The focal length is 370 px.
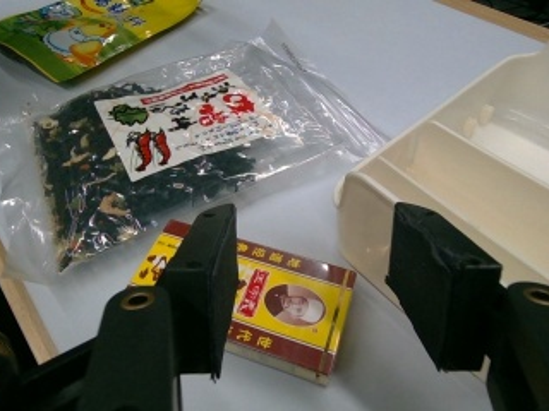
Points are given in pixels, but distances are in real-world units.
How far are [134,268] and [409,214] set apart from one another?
201 mm

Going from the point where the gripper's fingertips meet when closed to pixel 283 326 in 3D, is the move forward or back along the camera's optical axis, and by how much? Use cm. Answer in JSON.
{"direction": "forward", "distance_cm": 8.1}

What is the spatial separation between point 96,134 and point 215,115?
0.298 ft

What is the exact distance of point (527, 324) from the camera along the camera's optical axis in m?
0.06

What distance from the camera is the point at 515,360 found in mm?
65

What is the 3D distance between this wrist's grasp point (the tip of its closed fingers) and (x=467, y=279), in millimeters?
50

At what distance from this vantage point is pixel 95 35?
0.39 m

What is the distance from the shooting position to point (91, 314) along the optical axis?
0.745ft

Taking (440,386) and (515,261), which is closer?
(515,261)

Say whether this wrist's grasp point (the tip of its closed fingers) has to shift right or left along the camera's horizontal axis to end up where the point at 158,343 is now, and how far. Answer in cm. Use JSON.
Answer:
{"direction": "left", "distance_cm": 2.9}

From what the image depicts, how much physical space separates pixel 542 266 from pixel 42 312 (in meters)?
0.30

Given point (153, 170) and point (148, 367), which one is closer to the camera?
point (148, 367)

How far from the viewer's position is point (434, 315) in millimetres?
77

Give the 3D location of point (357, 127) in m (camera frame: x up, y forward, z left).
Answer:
(0.067, 0.316, -0.071)

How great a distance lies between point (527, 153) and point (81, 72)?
0.41 metres

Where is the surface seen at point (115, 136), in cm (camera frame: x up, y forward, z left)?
(5.2, 28.2, 11.9)

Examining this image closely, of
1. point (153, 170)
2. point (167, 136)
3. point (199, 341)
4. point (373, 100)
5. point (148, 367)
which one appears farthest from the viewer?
point (373, 100)

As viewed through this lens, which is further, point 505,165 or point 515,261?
point 505,165

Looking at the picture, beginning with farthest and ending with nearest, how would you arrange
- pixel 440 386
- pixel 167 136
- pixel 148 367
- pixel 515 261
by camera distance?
pixel 167 136 → pixel 440 386 → pixel 515 261 → pixel 148 367

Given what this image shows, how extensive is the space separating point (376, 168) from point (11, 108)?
0.34 m

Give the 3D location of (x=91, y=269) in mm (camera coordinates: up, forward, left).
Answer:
(-42, 245, 119)

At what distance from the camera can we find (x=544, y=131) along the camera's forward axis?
29.5cm

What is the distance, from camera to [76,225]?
0.802 feet

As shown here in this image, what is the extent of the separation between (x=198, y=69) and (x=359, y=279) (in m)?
0.25

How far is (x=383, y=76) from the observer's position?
35.9 cm

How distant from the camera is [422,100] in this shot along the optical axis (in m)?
0.34

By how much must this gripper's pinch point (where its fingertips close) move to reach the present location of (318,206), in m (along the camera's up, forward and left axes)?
(0.006, 0.156, -0.020)
